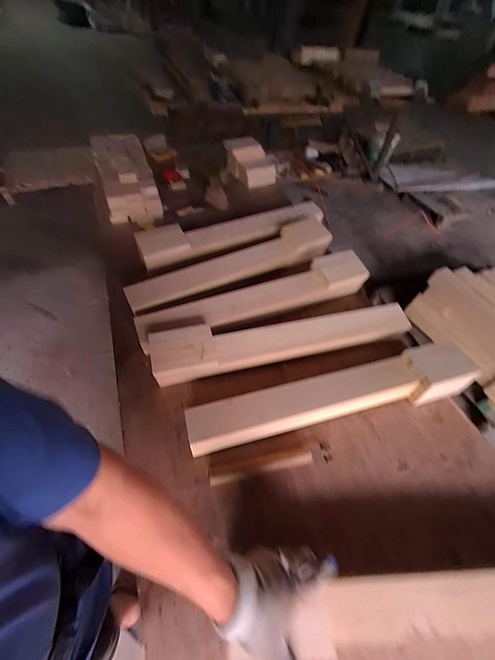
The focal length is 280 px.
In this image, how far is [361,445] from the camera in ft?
2.285

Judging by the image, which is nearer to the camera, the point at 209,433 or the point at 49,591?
the point at 49,591

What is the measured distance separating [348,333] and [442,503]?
43.9 cm

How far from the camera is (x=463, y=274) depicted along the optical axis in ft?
5.012

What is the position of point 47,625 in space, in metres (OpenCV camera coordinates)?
(-0.195, 0.288, 0.276)

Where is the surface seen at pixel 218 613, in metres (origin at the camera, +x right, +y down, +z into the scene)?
(-0.035, 0.347, 0.345)

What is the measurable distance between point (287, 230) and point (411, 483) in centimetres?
84.0

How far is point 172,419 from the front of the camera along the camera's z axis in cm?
69.7

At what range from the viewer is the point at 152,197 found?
1.141 m

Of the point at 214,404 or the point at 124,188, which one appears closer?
the point at 214,404

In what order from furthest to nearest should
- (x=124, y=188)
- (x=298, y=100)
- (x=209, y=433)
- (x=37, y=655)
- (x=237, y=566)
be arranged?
(x=298, y=100)
(x=124, y=188)
(x=209, y=433)
(x=237, y=566)
(x=37, y=655)

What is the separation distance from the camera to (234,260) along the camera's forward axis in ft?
3.140

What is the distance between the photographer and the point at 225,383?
0.765 meters

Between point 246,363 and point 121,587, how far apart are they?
1.064m

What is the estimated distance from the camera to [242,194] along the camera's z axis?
134.1 centimetres

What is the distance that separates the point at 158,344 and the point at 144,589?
1.551ft

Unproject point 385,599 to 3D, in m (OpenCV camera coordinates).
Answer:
(0.223, 0.437, 0.459)

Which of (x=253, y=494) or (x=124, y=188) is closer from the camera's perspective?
(x=253, y=494)

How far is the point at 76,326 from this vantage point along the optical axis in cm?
192.6

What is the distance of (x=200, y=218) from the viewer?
1.359m

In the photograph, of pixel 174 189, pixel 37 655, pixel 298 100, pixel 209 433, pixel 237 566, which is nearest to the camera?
pixel 37 655

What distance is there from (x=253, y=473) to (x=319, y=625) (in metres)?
0.252

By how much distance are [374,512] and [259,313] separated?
0.563 metres
